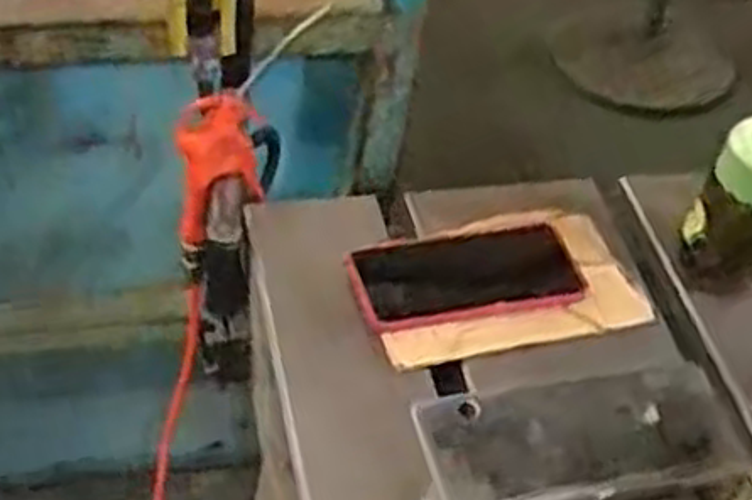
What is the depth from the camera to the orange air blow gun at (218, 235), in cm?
91.3
